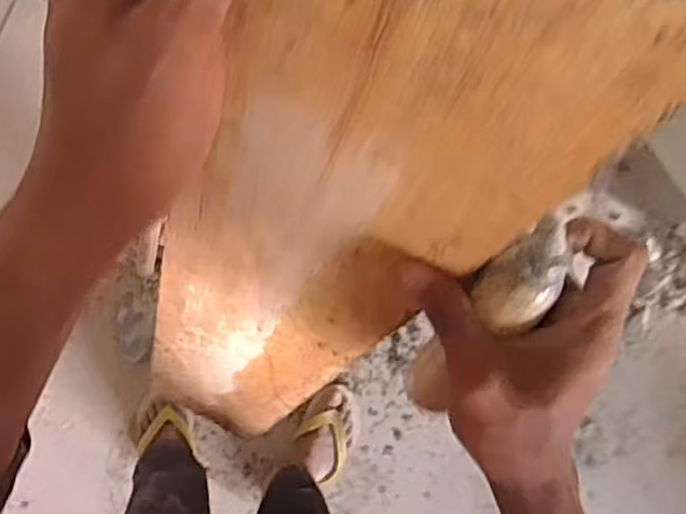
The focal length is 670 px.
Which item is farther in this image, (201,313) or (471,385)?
(201,313)

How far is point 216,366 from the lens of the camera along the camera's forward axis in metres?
0.62

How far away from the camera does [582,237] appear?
0.954 ft

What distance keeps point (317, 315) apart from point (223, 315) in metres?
0.10

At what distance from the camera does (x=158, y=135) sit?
16.6 cm

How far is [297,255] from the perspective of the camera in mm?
356

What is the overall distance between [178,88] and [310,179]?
0.417 ft

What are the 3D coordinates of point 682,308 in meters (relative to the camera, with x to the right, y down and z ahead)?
(0.633, 0.091, 1.353)

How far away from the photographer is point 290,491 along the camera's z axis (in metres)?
1.11

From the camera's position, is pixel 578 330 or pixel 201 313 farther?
pixel 201 313

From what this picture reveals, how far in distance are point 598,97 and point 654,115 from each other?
0.050ft

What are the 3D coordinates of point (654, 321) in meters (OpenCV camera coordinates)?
(0.576, 0.115, 1.338)

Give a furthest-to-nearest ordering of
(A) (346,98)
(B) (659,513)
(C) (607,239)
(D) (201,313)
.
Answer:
(B) (659,513), (D) (201,313), (C) (607,239), (A) (346,98)

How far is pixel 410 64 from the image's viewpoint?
0.21 meters

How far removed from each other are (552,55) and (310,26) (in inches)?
2.89

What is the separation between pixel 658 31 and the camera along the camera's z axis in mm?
169

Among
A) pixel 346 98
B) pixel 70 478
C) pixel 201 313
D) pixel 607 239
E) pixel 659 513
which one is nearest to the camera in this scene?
pixel 346 98

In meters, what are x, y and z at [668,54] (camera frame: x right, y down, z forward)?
(0.080, -0.051, 0.173)

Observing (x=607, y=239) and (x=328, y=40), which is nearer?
(x=328, y=40)

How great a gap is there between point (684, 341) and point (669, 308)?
0.07m

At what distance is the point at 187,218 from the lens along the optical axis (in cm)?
37.4

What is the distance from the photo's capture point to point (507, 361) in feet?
0.97
